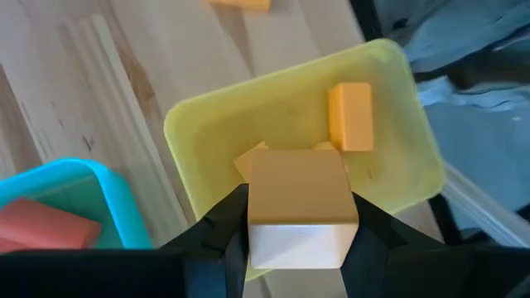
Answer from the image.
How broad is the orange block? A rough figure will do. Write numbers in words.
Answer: three centimetres
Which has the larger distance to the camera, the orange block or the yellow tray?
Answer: the yellow tray
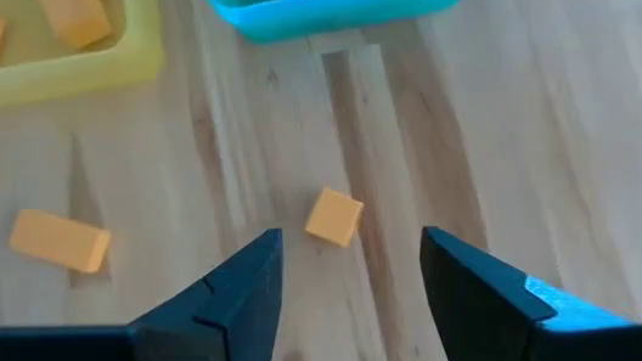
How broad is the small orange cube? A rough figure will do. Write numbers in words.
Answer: three centimetres
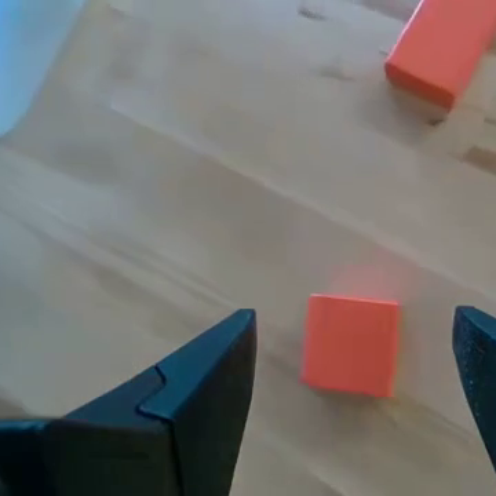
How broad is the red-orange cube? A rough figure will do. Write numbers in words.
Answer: three centimetres
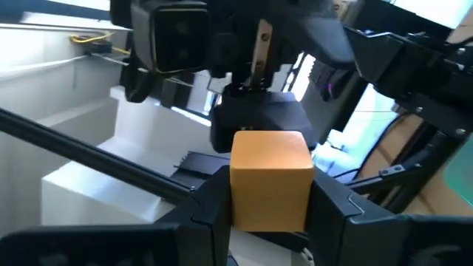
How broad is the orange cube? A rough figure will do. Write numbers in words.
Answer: three centimetres
